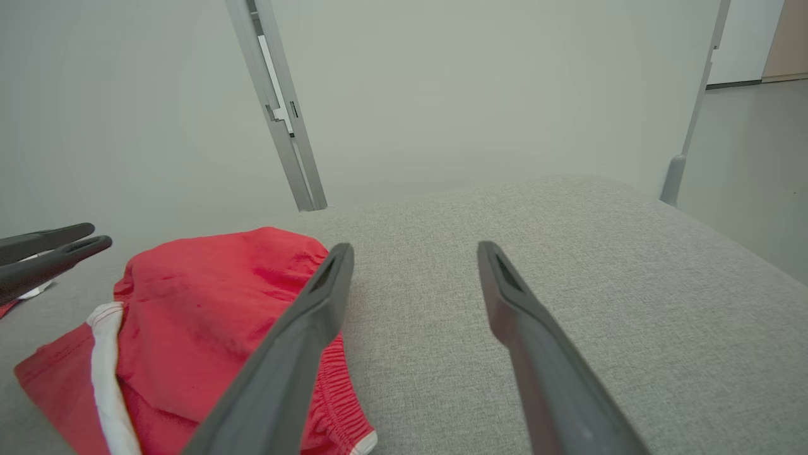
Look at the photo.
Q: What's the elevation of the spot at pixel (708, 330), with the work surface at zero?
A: 0.000 m
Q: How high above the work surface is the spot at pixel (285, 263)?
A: 0.051 m
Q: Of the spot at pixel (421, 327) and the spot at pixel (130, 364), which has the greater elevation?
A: The spot at pixel (130, 364)
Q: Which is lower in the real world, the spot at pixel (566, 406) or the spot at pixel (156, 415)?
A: The spot at pixel (156, 415)
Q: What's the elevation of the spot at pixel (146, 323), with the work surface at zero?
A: 0.051 m
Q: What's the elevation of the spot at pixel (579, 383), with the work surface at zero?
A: 0.139 m
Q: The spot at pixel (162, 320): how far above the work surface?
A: 0.051 m
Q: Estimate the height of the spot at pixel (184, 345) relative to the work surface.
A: 0.044 m
